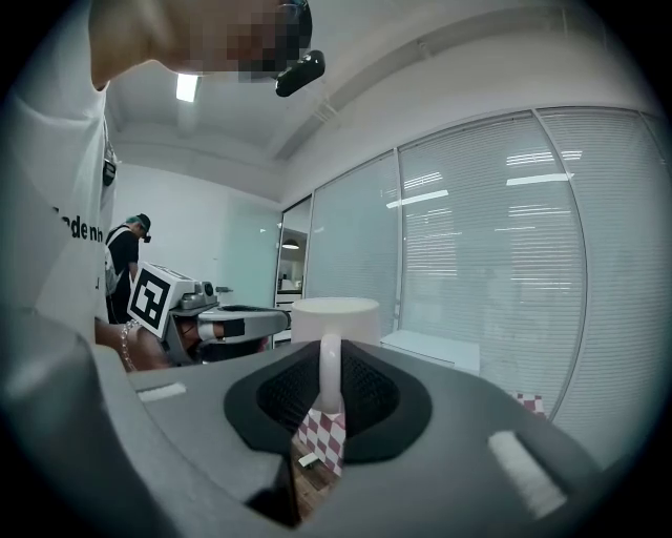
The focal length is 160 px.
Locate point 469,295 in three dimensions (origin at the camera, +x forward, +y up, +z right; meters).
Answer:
(0.765, -0.171, 0.793)

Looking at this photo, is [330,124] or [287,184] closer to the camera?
[330,124]

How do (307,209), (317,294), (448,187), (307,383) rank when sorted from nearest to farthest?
1. (307,383)
2. (448,187)
3. (317,294)
4. (307,209)

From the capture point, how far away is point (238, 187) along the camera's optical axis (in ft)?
8.046

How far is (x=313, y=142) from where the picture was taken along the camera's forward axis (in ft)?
7.801

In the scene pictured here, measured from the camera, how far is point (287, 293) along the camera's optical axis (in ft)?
9.756

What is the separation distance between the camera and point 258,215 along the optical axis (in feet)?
8.798

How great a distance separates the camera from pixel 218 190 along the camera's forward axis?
2.164 metres

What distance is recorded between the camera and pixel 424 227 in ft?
3.332

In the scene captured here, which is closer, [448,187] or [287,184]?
[448,187]

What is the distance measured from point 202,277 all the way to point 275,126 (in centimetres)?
286.0

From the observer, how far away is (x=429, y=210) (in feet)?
3.257

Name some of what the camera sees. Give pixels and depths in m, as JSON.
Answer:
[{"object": "handle", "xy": [330, 371], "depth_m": 0.094}]

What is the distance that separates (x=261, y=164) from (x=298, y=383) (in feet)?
12.154

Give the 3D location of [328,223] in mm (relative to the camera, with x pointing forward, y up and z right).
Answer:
(1838, 517, -89)

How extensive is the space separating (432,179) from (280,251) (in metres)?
2.723

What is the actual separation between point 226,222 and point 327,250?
187.9 centimetres

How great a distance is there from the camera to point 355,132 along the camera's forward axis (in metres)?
1.639
